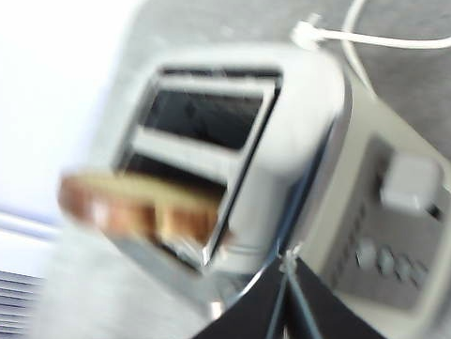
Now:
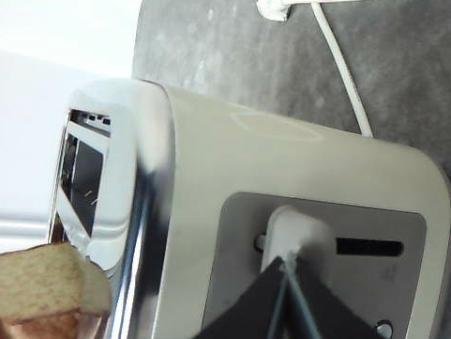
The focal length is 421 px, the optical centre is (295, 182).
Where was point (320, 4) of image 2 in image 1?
[353, 43]
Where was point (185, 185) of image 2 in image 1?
[353, 121]
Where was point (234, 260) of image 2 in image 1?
[365, 182]
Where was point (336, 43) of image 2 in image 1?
[365, 74]
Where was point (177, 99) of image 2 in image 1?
[341, 68]
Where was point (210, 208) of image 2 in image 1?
[362, 141]
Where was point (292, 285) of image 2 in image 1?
on the gripper
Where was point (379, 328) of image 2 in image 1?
[417, 269]
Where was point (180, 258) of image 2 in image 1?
[342, 169]
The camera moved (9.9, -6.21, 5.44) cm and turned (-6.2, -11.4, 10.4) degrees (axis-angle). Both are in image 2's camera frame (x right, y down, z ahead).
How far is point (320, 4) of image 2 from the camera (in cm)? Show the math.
In image 1: (353, 43)
Lens distortion: small
Corrected for the turn = (353, 43) rotated by (6.2, 11.4, -10.4) degrees = (413, -34)
Parallax in x = 413 − 320 = 93 px
Pixels from centre = 413 − 295 = 118 px
Depth = (focal length × move right − pixels from centre × move ahead) ÷ parallax = (421 × 9.9 − 118 × 5.44) ÷ 93 = (4167.9 − 641.92) ÷ 93 = 3525.98 ÷ 93 = 37.9 cm
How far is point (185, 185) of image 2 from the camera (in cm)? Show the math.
In image 1: (353, 121)
Lens distortion: small
Corrected for the turn = (353, 121) rotated by (6.2, 11.4, -10.4) degrees = (427, 51)
Parallax in x = 427 − 185 = 242 px
Pixels from centre = 427 − 295 = 132 px
Depth = (focal length × move right − pixels from centre × move ahead) ÷ parallax = (421 × 9.9 − 132 × 5.44) ÷ 242 = (4167.9 − 718.08) ÷ 242 = 3449.82 ÷ 242 = 14.3 cm
